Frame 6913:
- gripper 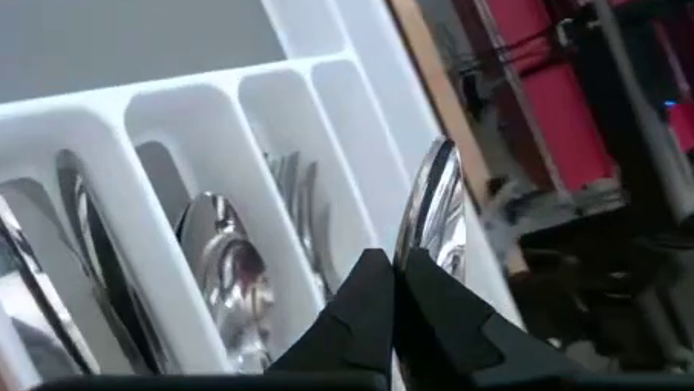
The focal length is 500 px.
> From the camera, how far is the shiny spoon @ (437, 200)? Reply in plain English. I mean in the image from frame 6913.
The range from the camera to the shiny spoon @ (437, 200) is 118 millimetres.
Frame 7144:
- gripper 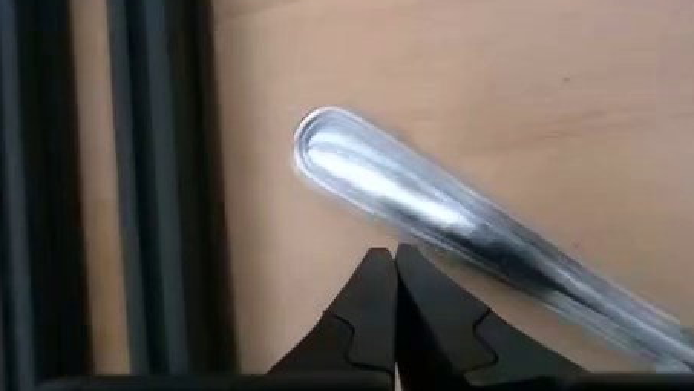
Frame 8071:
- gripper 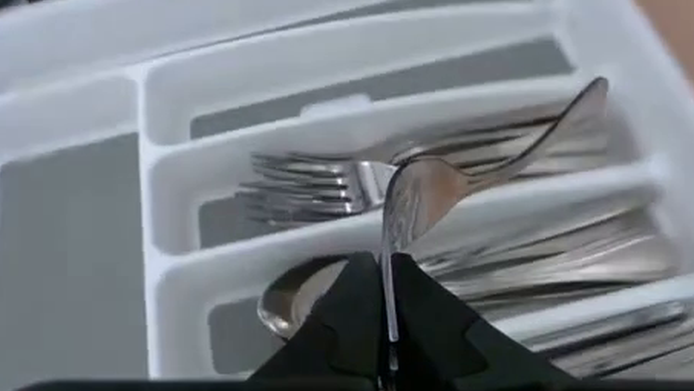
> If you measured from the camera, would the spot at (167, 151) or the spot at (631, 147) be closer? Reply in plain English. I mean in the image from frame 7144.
Between the spot at (167, 151) and the spot at (631, 147), the one closer to the camera is the spot at (631, 147).
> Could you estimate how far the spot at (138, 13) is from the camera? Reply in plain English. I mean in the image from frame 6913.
The distance between the lens and the spot at (138, 13) is 235 millimetres.
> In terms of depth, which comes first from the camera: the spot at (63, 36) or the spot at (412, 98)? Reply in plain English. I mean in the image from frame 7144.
Between the spot at (412, 98) and the spot at (63, 36), the nearer to the camera turns out to be the spot at (412, 98).
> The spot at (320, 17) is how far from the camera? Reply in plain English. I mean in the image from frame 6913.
Relative to the camera, the spot at (320, 17) sits at a depth of 309 millimetres.
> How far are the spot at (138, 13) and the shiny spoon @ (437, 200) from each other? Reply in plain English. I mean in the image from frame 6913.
A straight line from the spot at (138, 13) to the shiny spoon @ (437, 200) would be 191 millimetres long.
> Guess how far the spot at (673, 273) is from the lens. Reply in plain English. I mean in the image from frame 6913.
The range from the camera to the spot at (673, 273) is 345 millimetres.
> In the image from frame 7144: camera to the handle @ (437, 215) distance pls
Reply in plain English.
The range from the camera to the handle @ (437, 215) is 114 millimetres.
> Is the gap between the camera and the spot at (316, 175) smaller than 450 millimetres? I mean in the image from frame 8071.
yes
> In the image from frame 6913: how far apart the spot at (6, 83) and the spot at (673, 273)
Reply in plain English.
The Euclidean distance from the spot at (6, 83) to the spot at (673, 273) measures 400 millimetres.
